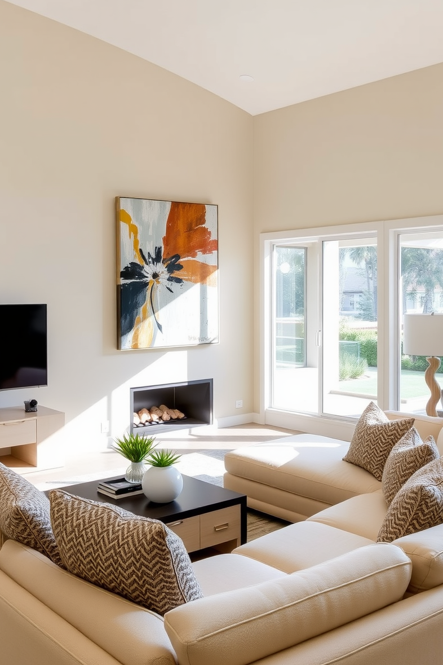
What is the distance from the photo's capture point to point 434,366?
16.7 feet

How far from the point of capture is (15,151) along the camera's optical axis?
5512 mm

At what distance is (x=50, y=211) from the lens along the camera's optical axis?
5.74 m

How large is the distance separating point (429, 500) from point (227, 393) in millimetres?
4999

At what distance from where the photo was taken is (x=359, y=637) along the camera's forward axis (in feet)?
5.18

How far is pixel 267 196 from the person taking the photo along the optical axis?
719cm

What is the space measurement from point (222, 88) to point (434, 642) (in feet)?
19.6

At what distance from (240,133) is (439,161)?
2.39 m

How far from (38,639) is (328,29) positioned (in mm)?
4943

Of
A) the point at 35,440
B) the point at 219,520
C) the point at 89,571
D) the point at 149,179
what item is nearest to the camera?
the point at 89,571

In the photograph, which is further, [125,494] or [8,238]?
[8,238]

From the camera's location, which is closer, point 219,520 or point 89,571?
point 89,571

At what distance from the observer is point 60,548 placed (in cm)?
184

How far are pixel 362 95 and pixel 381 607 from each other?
5387 millimetres

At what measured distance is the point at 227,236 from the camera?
23.4ft

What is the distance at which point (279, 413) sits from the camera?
7.23 m

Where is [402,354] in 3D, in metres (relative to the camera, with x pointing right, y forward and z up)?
(1.66, 6.12, -0.20)

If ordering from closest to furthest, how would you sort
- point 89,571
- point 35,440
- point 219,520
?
point 89,571, point 219,520, point 35,440

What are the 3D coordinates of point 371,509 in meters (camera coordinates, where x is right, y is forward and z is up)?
(0.71, 3.16, -0.84)

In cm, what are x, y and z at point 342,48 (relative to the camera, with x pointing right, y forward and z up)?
(101, 550, 237)

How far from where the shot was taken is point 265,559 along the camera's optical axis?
266 cm

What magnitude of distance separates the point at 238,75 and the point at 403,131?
1.66 meters

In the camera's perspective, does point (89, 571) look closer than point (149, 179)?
Yes
